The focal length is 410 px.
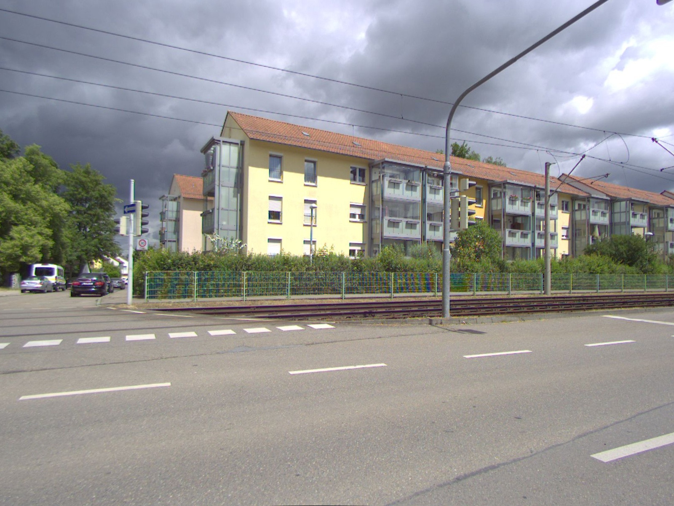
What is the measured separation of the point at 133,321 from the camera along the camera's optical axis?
937 centimetres

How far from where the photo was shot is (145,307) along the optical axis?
13256mm

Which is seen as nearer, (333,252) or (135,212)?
(135,212)

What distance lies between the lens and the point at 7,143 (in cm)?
4905

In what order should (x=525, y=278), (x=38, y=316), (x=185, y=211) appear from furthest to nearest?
(x=185, y=211)
(x=525, y=278)
(x=38, y=316)

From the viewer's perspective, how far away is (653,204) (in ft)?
157

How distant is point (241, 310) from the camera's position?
12608mm

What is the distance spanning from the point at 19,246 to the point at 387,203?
1449 inches

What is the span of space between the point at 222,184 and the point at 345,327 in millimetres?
19137

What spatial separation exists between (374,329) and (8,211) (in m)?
47.6

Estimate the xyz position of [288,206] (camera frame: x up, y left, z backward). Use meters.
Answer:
(2.93, 3.18, -27.06)

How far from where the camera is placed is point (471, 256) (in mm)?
24271

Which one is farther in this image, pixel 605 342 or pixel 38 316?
pixel 38 316

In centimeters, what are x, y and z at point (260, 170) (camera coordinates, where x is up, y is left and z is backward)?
(503, 482, -2610)

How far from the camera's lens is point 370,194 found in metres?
29.9

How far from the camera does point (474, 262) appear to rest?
24675 millimetres

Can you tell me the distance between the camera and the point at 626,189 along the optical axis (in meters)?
50.8

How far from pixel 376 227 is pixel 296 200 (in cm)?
608

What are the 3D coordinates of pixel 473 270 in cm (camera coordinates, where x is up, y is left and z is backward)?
(-98, -793, -2438)

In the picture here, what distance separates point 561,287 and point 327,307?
2053 cm

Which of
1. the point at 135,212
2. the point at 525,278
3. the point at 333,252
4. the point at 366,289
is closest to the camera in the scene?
the point at 135,212

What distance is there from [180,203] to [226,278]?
1546 inches

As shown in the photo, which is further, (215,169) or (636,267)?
(636,267)
